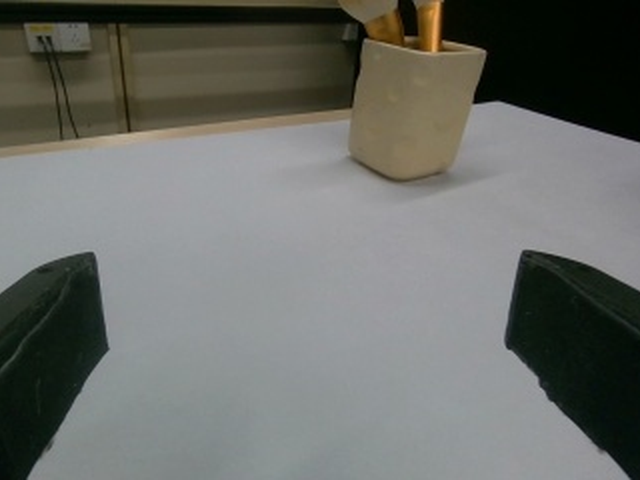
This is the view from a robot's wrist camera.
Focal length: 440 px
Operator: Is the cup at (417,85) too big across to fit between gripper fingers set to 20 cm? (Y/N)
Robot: N
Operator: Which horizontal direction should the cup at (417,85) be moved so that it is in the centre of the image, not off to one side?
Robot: left
